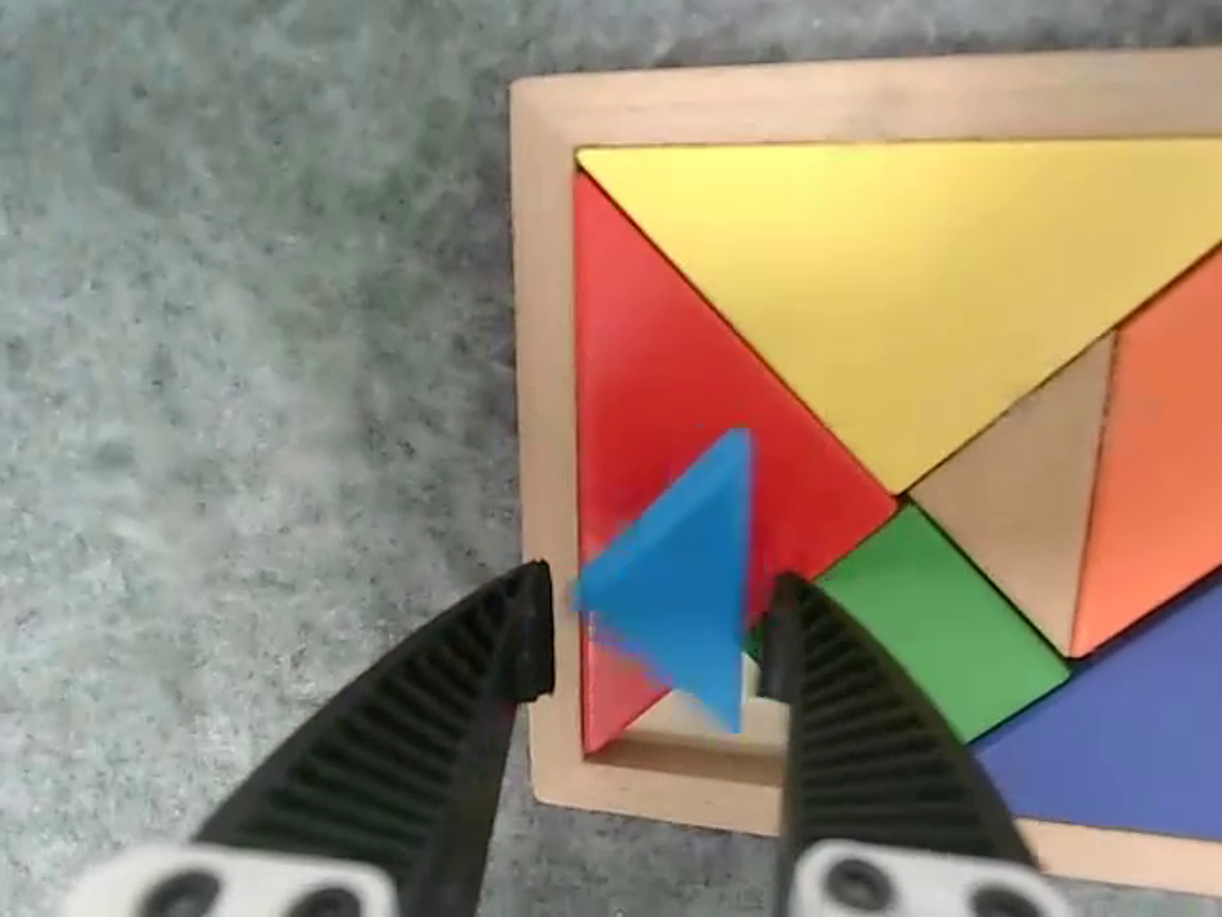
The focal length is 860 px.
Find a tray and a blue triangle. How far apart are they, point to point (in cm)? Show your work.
Tray: at (543, 342), depth ≈ 13.9 cm
Blue triangle: at (690, 568), depth ≈ 14.1 cm
Gap in the image plane ≈ 4.4 cm
Depth gap = 14.1 − 13.9 = 0.2 cm
Total distance = √(gap in the image plane² + depth gap²) = √(4.4² + 0.2²) = 4.4 cm
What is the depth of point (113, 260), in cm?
16.3
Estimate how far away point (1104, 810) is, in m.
0.138
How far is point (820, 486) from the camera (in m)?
0.136
